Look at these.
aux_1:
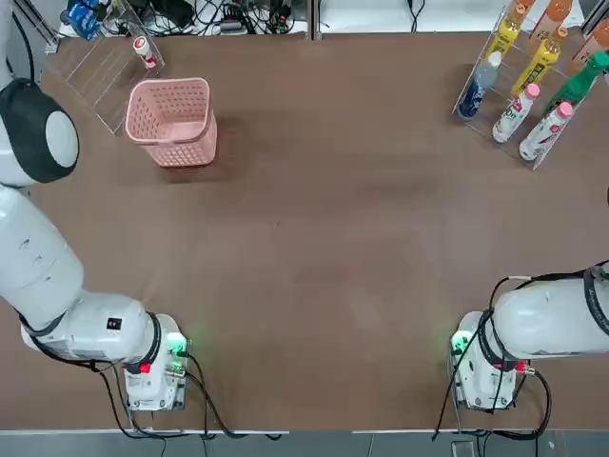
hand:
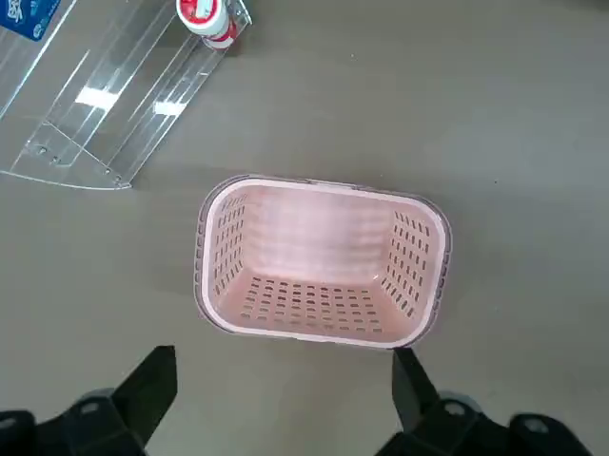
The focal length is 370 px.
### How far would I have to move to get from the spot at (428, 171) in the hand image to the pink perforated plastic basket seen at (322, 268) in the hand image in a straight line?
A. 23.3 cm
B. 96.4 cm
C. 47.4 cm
A.

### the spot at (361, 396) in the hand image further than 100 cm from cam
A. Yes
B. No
B.

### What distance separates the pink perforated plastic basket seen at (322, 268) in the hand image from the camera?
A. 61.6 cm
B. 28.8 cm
A.

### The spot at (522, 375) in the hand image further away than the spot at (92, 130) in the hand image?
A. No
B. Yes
B.

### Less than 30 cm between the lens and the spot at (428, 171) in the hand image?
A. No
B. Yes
A.

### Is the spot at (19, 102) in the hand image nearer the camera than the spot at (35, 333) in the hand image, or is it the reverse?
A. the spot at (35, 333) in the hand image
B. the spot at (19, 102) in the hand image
B.

